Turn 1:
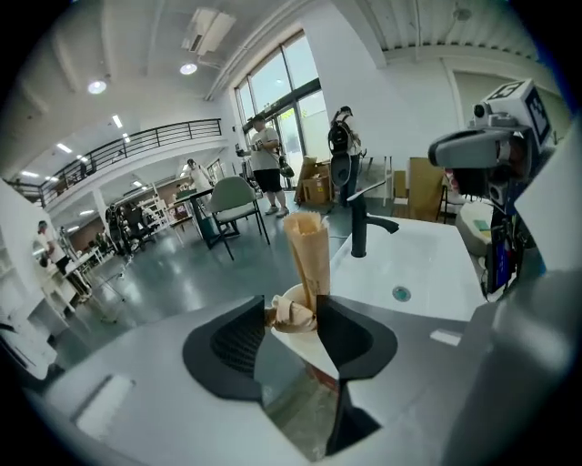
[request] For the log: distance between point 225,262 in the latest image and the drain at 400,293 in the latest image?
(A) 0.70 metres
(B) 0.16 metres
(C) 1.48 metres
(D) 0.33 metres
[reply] C
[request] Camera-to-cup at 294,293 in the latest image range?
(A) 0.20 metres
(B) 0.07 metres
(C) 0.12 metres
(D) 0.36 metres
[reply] A
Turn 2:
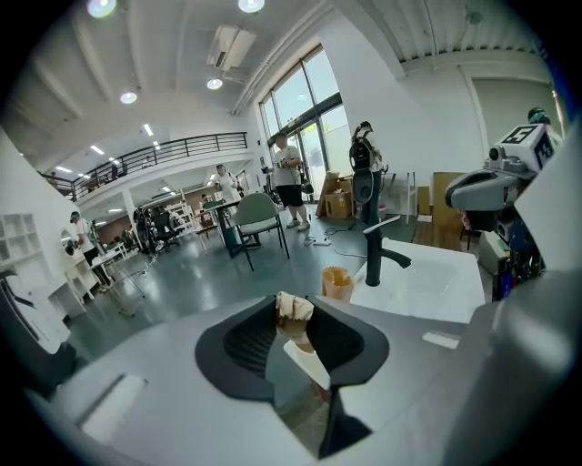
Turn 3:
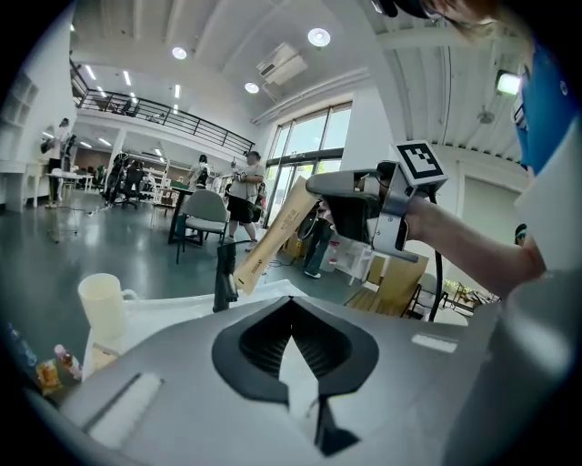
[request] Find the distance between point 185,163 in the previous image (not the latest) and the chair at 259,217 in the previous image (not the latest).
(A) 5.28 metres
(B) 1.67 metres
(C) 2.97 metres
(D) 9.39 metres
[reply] A
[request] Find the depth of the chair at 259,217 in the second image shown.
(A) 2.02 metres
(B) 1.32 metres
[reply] B
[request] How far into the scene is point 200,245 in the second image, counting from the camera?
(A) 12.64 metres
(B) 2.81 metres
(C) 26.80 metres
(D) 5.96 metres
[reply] B
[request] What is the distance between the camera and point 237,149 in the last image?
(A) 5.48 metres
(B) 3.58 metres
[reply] A
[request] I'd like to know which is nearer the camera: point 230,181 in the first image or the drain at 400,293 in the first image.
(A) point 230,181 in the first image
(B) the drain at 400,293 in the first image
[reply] B
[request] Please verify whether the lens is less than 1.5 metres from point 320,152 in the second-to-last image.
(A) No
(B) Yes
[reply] A
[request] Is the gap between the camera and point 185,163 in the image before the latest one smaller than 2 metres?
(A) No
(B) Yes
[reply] A
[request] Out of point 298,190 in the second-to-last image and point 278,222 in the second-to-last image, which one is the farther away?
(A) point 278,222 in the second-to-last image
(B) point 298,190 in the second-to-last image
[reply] B
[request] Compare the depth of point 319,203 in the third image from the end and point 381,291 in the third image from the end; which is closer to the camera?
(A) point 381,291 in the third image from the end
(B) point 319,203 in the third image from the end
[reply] A
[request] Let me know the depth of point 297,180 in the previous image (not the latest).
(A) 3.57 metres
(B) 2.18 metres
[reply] B
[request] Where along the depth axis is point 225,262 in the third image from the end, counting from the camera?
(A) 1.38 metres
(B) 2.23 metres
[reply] A
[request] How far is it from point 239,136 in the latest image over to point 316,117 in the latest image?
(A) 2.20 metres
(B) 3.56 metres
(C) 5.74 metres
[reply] B
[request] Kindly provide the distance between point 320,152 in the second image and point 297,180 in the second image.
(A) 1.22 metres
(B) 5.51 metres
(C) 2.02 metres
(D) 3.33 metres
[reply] C
